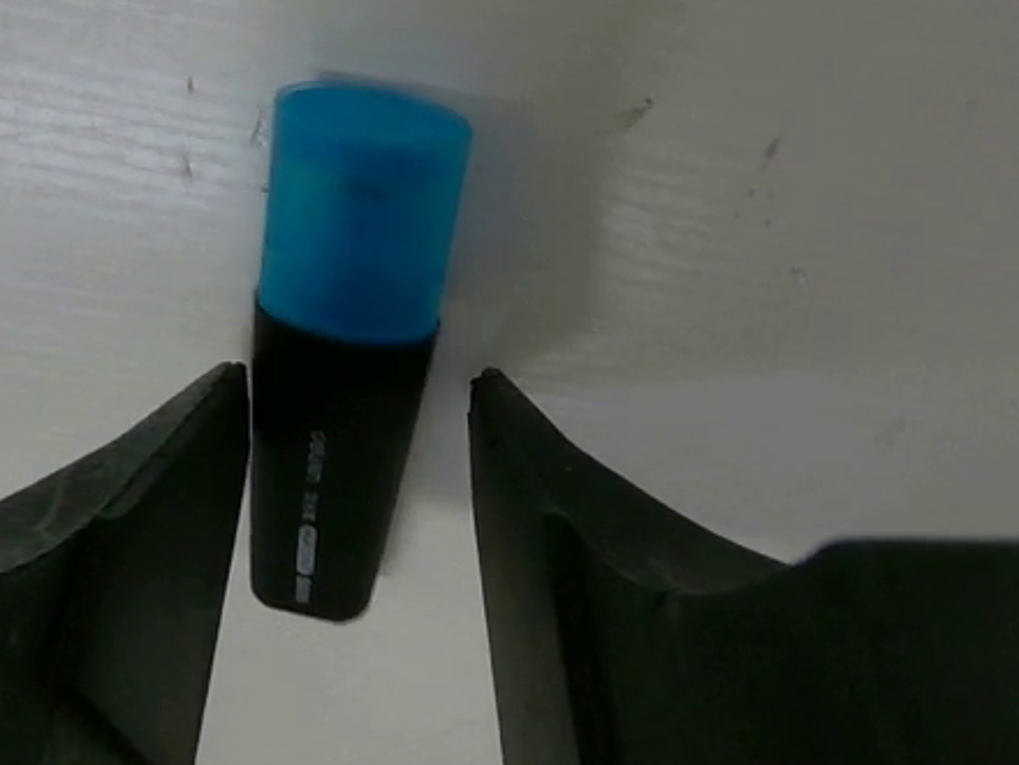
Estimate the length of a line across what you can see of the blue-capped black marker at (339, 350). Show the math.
Actual size ≈ 2.6 cm
Edge pixels: (255, 336), (426, 366)
Size in the image = √((426 - 255)² + (366 - 336)²) = 174 px
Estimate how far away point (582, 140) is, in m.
0.125
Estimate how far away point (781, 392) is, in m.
0.146
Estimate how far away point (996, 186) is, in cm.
12.3
